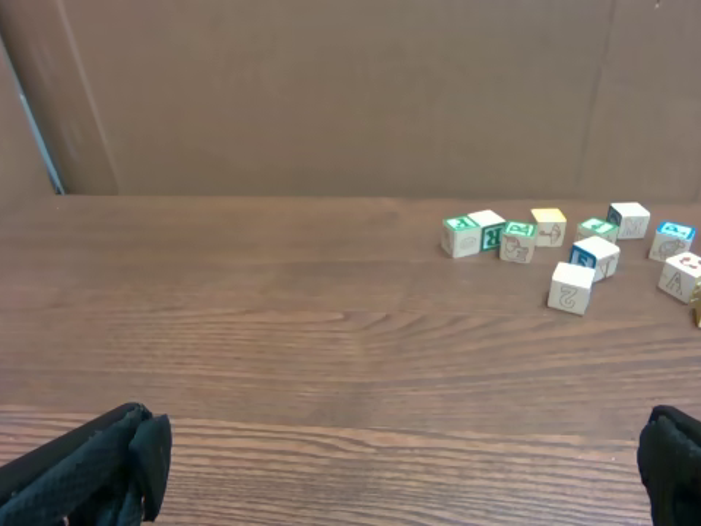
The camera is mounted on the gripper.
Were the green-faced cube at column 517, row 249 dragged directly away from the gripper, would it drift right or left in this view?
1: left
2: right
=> 2
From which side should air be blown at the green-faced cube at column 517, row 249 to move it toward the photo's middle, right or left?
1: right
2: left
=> 1
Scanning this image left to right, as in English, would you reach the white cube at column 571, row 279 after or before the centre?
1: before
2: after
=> 2
